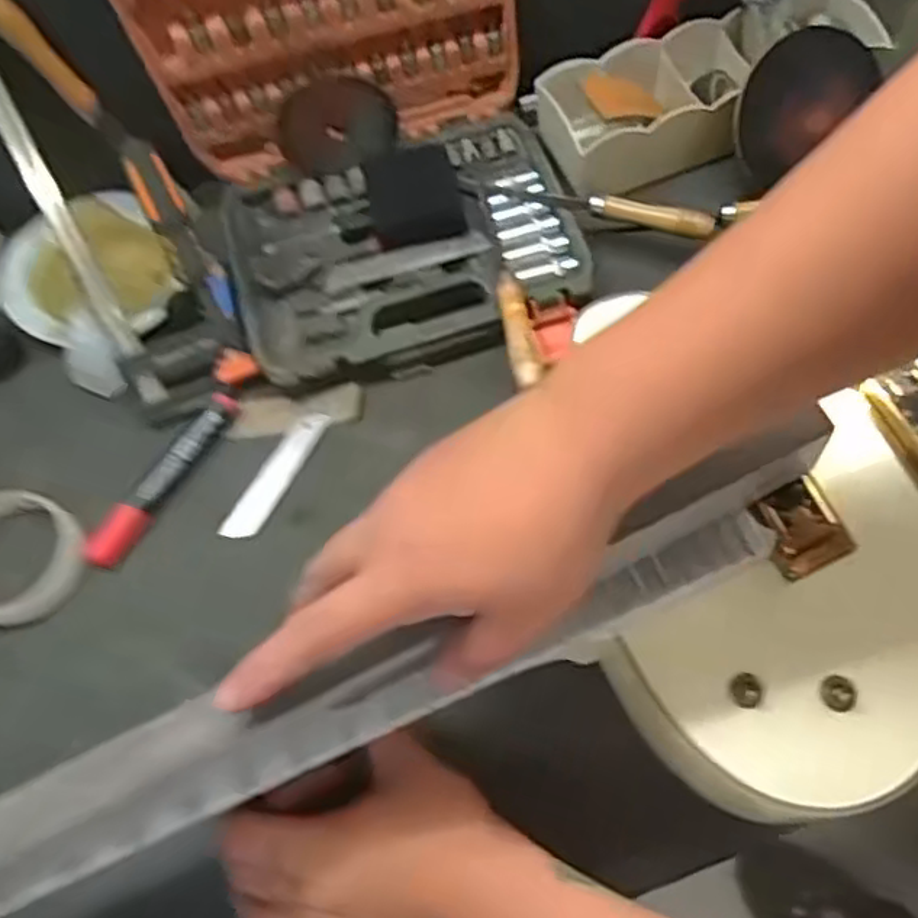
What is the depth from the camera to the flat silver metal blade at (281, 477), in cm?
58.1
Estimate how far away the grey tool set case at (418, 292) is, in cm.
63.0
